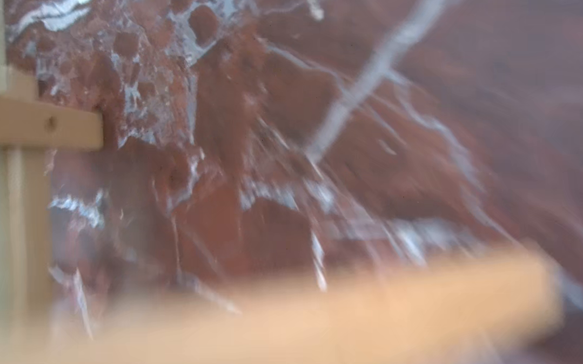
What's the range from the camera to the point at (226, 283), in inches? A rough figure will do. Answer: 7 in
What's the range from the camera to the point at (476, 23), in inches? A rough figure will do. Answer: 5 in
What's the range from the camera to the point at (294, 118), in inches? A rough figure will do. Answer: 6 in
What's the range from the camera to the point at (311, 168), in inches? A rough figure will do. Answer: 6 in
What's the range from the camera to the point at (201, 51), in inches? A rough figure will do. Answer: 7 in
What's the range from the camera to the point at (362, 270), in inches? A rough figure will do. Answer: 5 in
